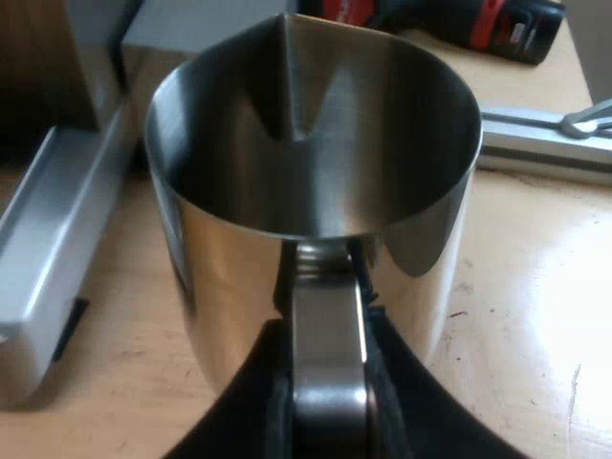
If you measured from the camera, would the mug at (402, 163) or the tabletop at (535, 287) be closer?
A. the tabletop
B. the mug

B. the mug

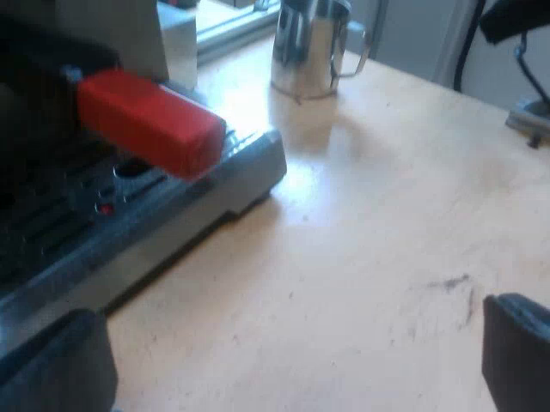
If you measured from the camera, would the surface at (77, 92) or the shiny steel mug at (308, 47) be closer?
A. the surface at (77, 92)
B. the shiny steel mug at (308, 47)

A. the surface at (77, 92)

